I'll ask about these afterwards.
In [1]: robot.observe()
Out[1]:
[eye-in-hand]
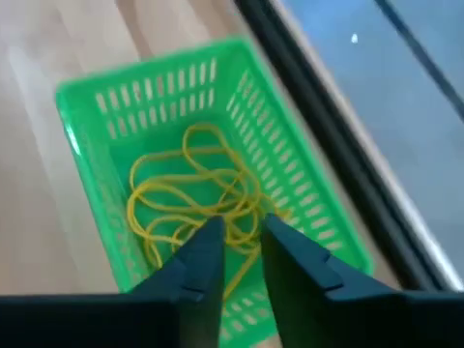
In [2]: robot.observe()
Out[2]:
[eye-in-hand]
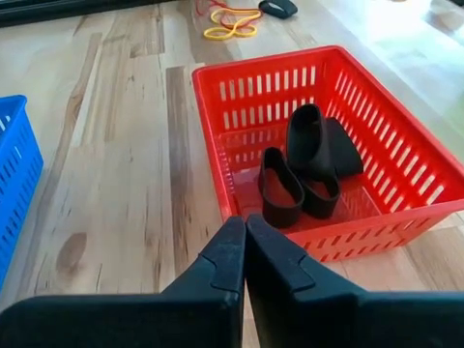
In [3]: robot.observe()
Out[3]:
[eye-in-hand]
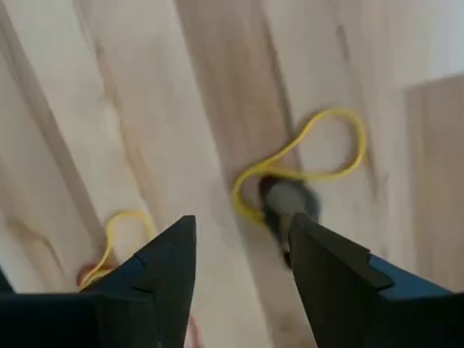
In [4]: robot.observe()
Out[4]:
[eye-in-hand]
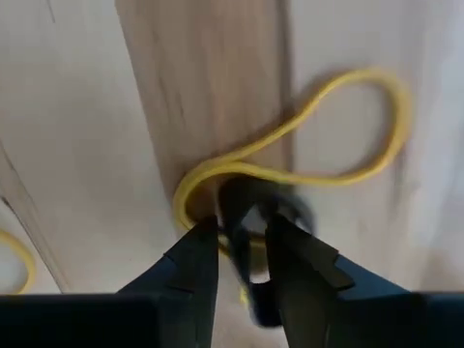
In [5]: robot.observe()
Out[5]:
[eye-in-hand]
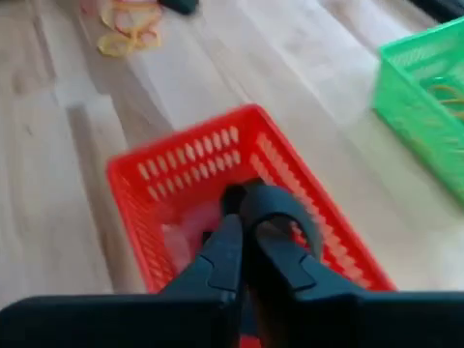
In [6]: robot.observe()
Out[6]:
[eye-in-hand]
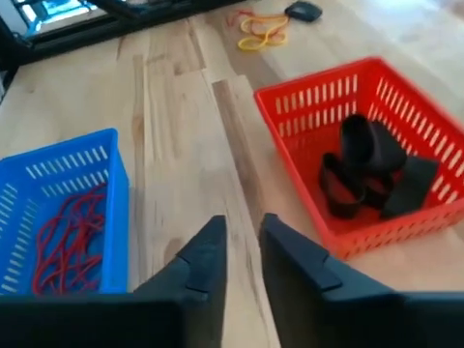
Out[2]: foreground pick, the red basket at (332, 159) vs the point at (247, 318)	point at (247, 318)
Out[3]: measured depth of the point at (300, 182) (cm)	17.9
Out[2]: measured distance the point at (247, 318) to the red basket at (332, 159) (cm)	10.7
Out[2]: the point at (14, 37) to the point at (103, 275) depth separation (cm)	26.3
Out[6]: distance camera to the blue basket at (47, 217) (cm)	28.5
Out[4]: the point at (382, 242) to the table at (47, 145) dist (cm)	12.6
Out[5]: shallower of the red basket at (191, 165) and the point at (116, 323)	point at (116, 323)
